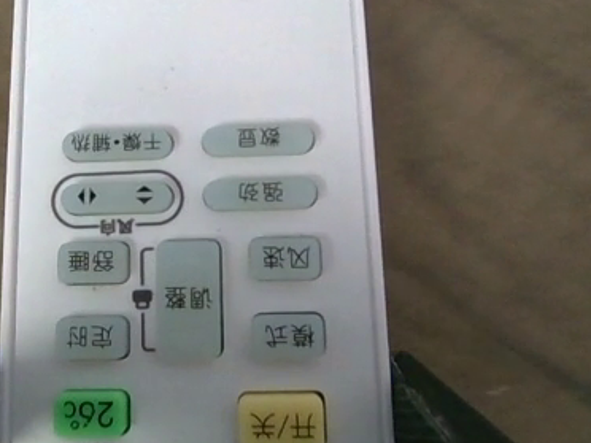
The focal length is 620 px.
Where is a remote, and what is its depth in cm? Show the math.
Pixel: (193, 397)
Opposite edges: (5, 223), (378, 223)
Size in the image = 378 - 5 = 373 px
Physical size: about 5.4 cm
Depth = focal length * physical size / size in the image = 620 * 5.4 / 373 = 9.0 cm
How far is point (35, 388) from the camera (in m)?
0.08
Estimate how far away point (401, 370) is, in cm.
8.2
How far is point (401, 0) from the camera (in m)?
0.11
